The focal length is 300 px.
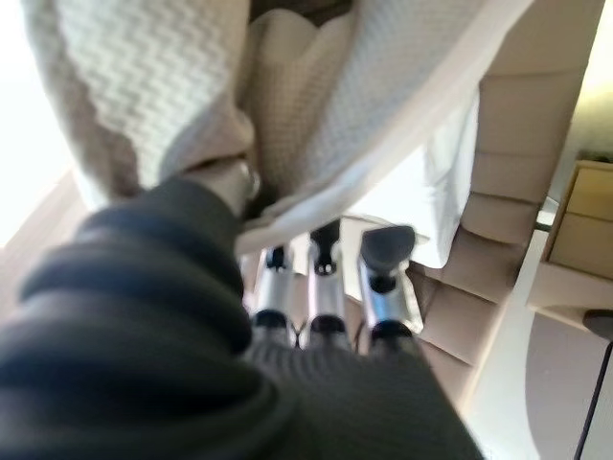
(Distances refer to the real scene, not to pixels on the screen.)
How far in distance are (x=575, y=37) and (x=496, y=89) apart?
0.400 ft

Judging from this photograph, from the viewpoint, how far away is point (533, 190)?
69.9cm

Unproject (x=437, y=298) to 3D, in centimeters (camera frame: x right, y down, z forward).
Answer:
(48.4, 28.6, 95.4)

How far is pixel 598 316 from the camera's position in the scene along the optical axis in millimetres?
718

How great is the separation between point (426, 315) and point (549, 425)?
0.370 m

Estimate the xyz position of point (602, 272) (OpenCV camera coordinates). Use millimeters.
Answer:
(646, 132, 611)

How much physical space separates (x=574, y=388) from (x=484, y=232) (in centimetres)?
44.6

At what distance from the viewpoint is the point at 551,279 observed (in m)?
0.711

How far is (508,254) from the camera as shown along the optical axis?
2.906 feet

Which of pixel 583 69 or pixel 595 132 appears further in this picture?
pixel 595 132

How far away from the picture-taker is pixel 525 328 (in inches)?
34.63

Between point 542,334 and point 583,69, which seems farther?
point 542,334

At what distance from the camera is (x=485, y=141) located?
65.5cm

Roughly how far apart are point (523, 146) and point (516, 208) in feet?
0.716

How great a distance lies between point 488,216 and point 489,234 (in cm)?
9.4

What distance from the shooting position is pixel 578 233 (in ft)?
2.173

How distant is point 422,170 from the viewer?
0.600 m

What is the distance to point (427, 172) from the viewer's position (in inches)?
23.95

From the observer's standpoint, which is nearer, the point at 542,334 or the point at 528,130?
the point at 528,130

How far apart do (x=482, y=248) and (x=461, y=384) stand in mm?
397

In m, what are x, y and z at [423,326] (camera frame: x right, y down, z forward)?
(0.440, 0.374, 0.951)
